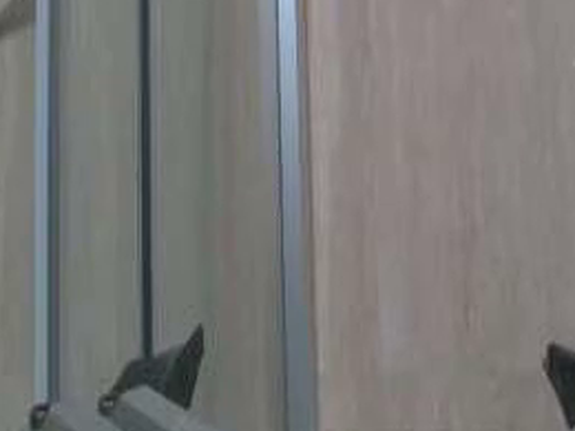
the point at <339, 102> camera range - 35.1 inches
depth at the point at <388, 295> - 34.0 inches
the point at <458, 339> distance from the point at <388, 295> - 3.6 inches
depth at the point at <458, 339> - 33.2 inches
depth to the point at <441, 215> - 33.7 inches
the point at <310, 365> camera range - 33.0 inches
distance camera to the point at <531, 197> - 32.8 inches
